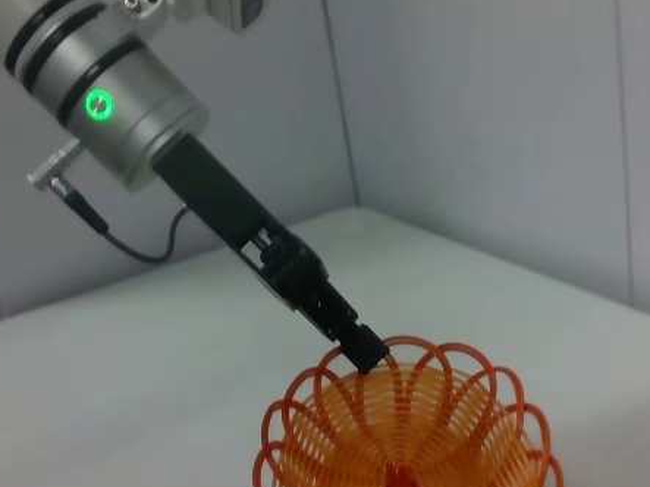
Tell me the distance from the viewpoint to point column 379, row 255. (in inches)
32.8
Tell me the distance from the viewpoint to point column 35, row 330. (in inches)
31.8
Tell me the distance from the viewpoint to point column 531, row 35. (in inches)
26.4
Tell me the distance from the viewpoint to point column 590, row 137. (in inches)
25.7
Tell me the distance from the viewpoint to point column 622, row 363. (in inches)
22.6
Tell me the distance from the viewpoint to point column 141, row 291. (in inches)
33.7
